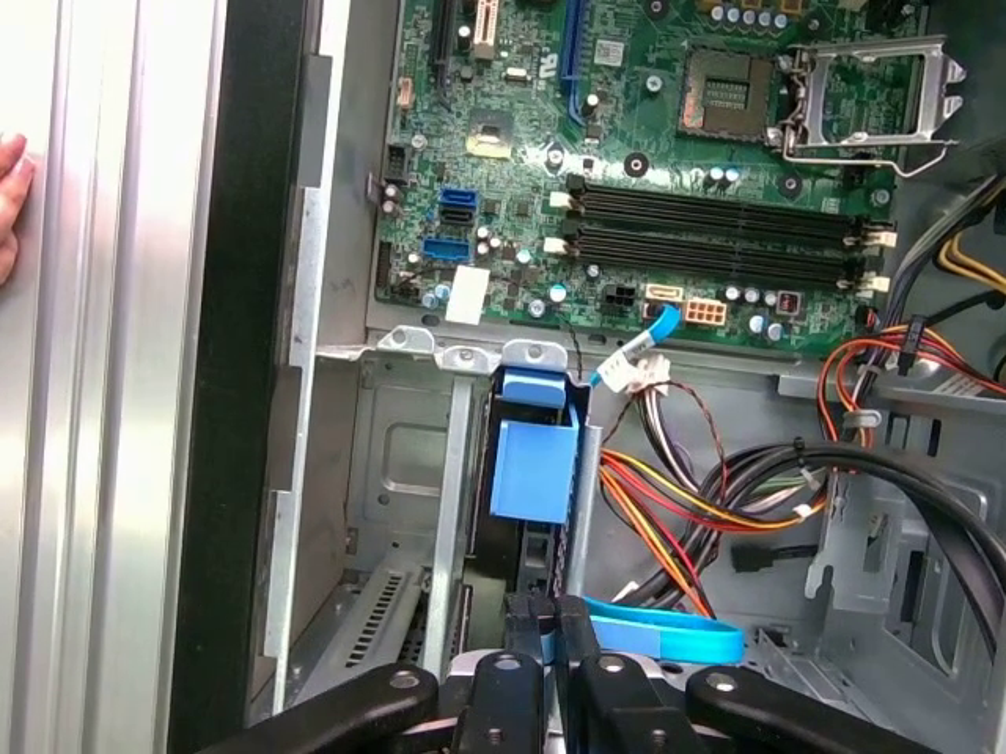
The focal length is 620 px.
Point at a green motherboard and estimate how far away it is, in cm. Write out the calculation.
Pixel: (645, 118)
Edge pixels: (389, 131), (893, 181)
Size in the image = sqrt((893 - 389)**2 + (181 - 131)**2) = 506 px
True size ~ 24.3 cm
Distance from the camera = focal length * true size / size in the image = 620 * 24.3 / 506 = 29.8 cm
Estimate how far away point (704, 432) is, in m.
0.315
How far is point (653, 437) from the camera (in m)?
0.292
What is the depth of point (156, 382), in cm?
32.8
